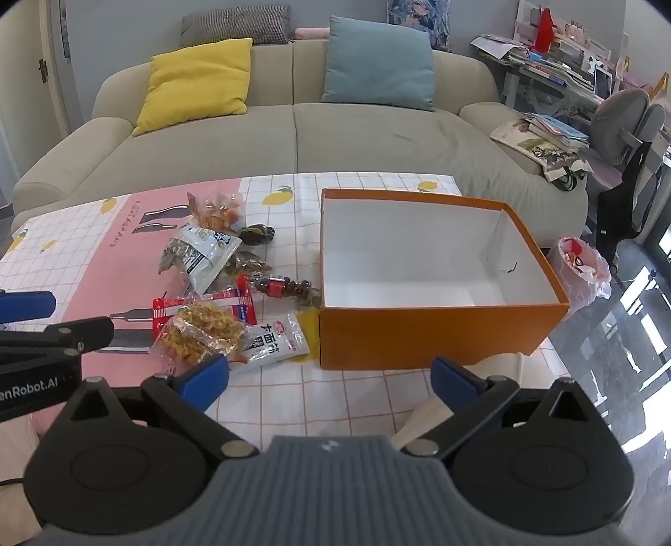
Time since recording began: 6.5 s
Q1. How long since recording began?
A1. 6.5 seconds

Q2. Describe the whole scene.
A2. A robot or gripper faces a table with a patterned cloth, where a pile of packaged snacks lies beside an open, empty box. Behind the table is a beige sofa with several cushions. A cluttered desk, a chair and a small bin stand to the right.

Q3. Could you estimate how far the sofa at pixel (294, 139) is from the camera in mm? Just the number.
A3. 833

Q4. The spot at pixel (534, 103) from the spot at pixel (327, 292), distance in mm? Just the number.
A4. 1511

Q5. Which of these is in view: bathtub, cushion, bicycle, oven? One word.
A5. Cushion

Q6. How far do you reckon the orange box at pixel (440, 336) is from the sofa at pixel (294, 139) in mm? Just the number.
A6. 738

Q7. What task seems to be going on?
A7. Packing snacks into a box

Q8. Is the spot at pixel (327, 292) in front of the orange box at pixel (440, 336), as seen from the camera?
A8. No.

